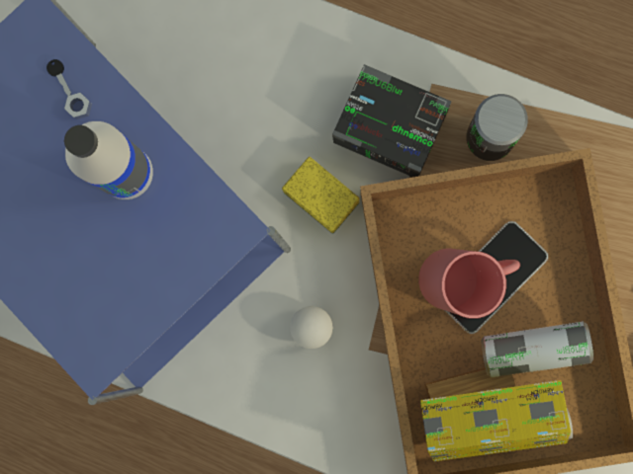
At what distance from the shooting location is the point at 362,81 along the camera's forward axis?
1.363 meters

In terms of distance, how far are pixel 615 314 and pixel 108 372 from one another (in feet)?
2.075

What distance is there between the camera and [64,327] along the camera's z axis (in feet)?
3.831

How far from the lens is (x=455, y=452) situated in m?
1.259

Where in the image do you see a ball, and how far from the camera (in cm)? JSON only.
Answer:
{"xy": [311, 327], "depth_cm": 133.8}

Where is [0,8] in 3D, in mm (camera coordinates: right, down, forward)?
(-450, -326, 1462)

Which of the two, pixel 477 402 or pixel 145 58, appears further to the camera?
pixel 145 58

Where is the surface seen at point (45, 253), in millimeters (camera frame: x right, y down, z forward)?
(-311, 19, 1177)

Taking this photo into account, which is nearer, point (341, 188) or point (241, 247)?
point (241, 247)

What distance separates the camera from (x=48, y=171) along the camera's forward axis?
118.7 centimetres

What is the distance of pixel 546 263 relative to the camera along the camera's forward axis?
1.383 metres

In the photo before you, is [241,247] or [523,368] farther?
[523,368]

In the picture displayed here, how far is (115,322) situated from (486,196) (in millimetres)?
536

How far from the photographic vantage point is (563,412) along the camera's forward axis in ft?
3.981

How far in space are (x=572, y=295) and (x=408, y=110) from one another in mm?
332

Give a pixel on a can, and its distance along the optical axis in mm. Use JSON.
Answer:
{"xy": [497, 126], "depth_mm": 1285}

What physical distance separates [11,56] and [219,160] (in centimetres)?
33.1

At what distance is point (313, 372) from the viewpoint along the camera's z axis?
138.9 centimetres

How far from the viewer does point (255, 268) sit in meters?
1.401
